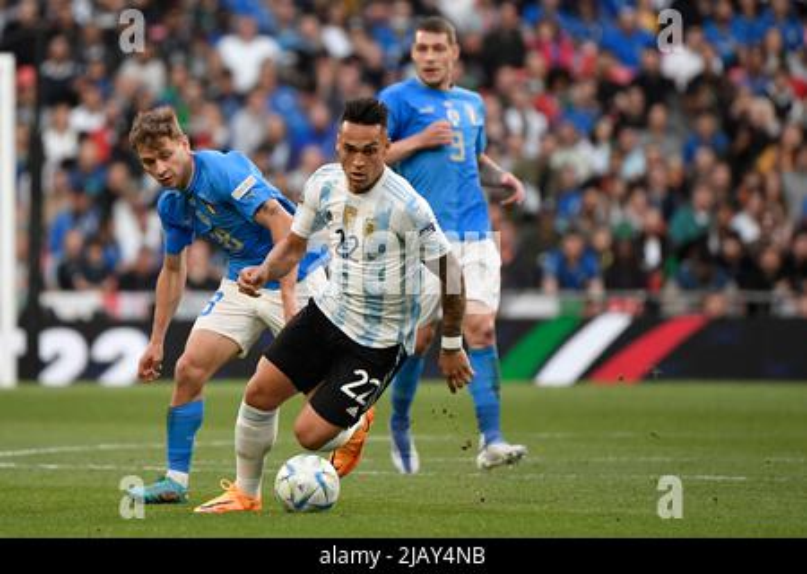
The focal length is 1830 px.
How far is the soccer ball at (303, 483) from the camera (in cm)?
914.1
